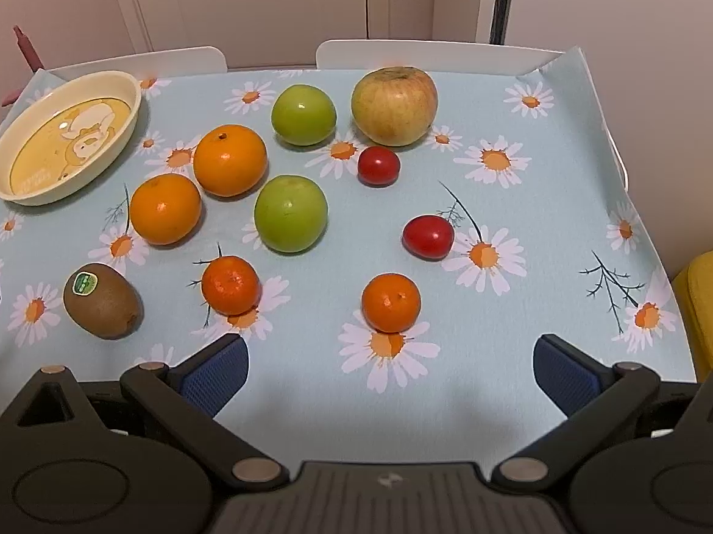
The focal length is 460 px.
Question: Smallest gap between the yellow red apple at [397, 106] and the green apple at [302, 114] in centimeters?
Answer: 2

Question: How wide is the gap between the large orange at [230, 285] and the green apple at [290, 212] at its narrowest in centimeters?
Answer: 2

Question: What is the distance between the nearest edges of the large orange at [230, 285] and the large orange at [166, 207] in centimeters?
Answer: 5

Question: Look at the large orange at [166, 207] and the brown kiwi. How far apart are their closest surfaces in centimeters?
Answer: 4

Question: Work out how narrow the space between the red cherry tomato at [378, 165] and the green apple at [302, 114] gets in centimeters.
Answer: 4

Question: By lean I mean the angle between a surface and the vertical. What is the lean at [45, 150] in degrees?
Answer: 88

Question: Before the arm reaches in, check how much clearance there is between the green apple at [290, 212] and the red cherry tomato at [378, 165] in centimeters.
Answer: 5

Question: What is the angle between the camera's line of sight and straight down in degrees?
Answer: 33

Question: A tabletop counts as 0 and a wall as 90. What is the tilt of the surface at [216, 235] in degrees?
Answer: 0

